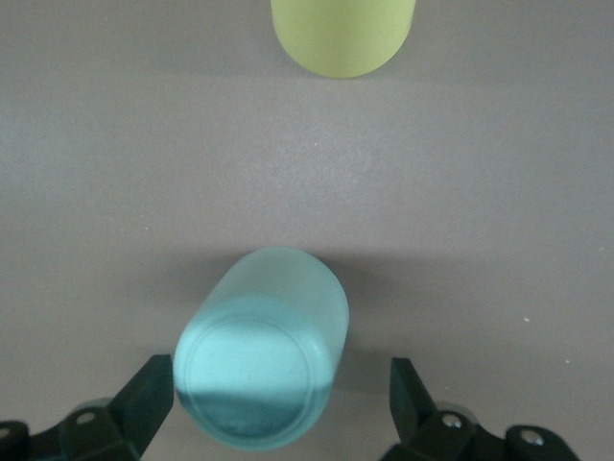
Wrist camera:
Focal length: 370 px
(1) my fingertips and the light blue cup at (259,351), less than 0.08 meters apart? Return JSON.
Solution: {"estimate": true}
